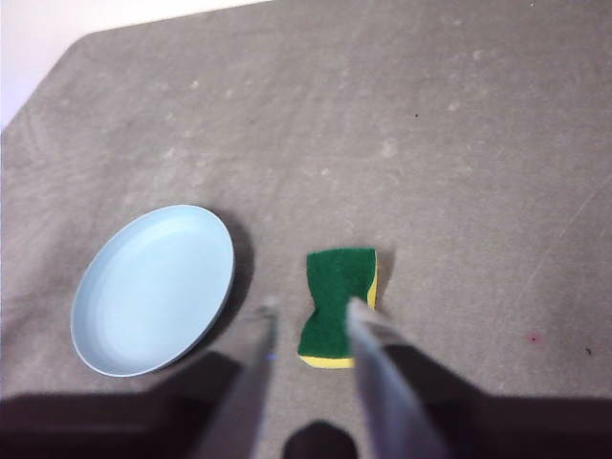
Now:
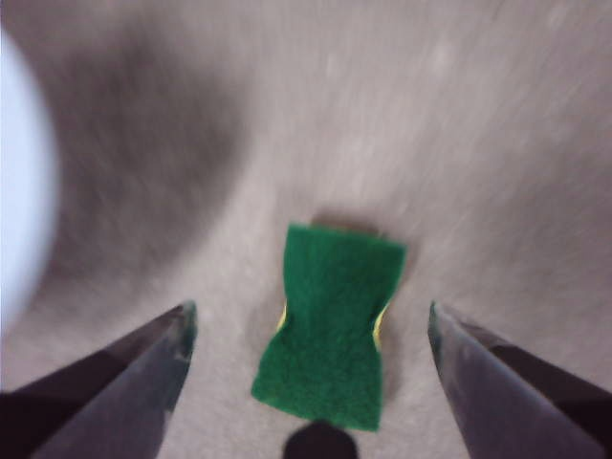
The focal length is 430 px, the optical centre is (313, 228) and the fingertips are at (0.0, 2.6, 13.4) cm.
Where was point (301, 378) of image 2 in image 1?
[325, 336]
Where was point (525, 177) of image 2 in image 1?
[450, 200]
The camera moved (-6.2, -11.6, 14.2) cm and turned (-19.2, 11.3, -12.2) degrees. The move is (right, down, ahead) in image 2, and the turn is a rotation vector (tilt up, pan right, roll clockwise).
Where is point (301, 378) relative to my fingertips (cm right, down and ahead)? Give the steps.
In image 1: (325, 336)
Lens distortion: small
Without the rotation = (325, 336) rotated by (19.2, -11.3, 12.2) degrees = (232, 182)
Parallax in y = 182 - 378 = -196 px
Pixels from centre = 182 - 228 = -46 px
Depth = (focal length * move down - pixels from centre * move ahead) / parallax = (430 * (-11.6) - (-46) * 14.2) / (-196) = (-4988 - (-653.2)) / (-196) = -4334.8 / (-196) = 22.1 cm
Right of the camera = (x - centre x) * depth / focal length = (301 - 313) * 22.1 / 430 = -0.6 cm
Down from the camera = (y - centre y) * depth / focal length = (378 - 228) * 22.1 / 430 = 7.7 cm
From the fingertips = (right, down, depth) - fingertips = (-0.6, 7.7, 22.1) - (0.0, 2.6, 13.4) = (-0.6, 5.1, 8.7) cm
Would the fingertips close on that exact spot? no
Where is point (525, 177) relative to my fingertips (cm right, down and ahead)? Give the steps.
In image 1: (450, 200)
Lens distortion: small
Without the rotation = (450, 200) rotated by (19.2, -11.3, 12.2) degrees = (386, 74)
Parallax in x = 386 - 525 = -139 px
Pixels from centre = 386 - 313 = 73 px
Depth = (focal length * move right - pixels from centre * move ahead) / parallax = (430 * (-6.2) - 73 * 14.2) / (-139) = (-2666 - 1036.6) / (-139) = -3702.6 / (-139) = 26.6 cm
Right of the camera ≈ 13.0 cm
Down from the camera ≈ -3.1 cm
From the fingertips = (right, down, depth) - fingertips = (13.0, -3.1, 26.6) - (0.0, 2.6, 13.4) = (13.0, -5.7, 13.2) cm
Would the fingertips close on that exact spot? no
